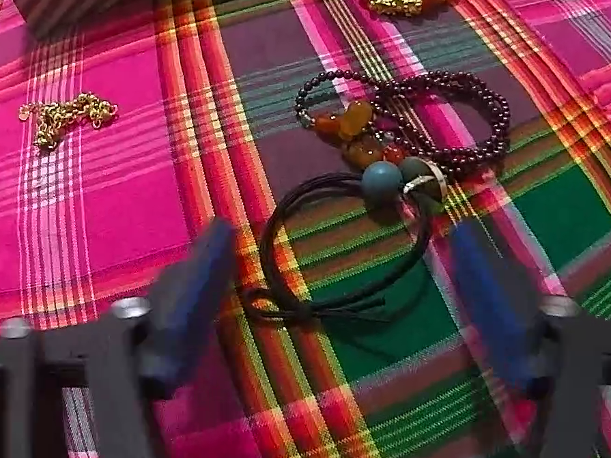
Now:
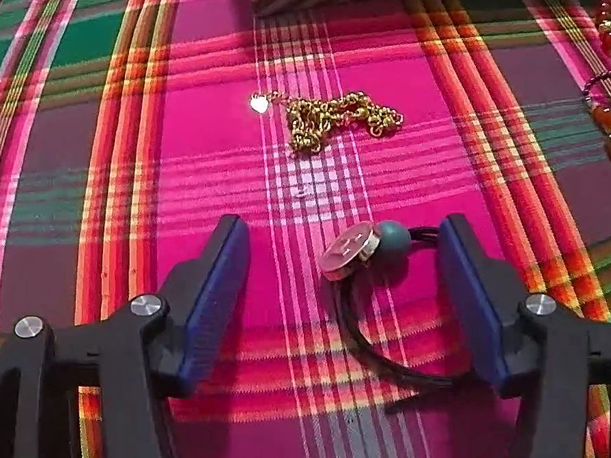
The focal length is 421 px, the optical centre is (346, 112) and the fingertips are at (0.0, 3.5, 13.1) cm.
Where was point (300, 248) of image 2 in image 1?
[33, 227]
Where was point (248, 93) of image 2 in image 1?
[18, 107]
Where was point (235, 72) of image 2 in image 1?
[14, 91]
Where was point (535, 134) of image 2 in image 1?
[245, 103]
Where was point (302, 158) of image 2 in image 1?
[44, 155]
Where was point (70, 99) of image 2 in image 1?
out of view
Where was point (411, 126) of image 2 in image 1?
[126, 114]
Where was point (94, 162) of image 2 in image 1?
out of view
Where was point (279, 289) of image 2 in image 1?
[19, 262]
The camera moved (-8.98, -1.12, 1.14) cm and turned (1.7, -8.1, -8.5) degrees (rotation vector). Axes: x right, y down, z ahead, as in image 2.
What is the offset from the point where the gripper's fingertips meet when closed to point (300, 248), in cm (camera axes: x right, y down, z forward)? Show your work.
Match in image 1: (33, 227)
Lens distortion: too large to triangulate
Depth ≈ 12.4 cm
Right of the camera ≈ -1.4 cm
Down from the camera ≈ 4.2 cm
From the fingertips = (right, down, depth) - fingertips = (-1.4, 4.2, 12.4) - (0.0, 3.5, 13.1) = (-1.4, 0.7, -0.7) cm
Between the fingers? yes
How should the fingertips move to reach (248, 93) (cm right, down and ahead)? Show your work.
Match in image 1: (18, 107)
Lens distortion: too large to triangulate
Depth ≈ 16.1 cm
Right of the camera = (x - centre x) * depth / focal length = (248 - 346) * 16.1 / 421 = -3.7 cm
Down from the camera = (y - centre y) * depth / focal length = (93 - 112) * 16.1 / 421 = -0.7 cm
From the fingertips = (right, down, depth) - fingertips = (-3.7, -0.7, 16.1) - (0.0, 3.5, 13.1) = (-3.7, -4.2, 3.0) cm
Between the fingers? no
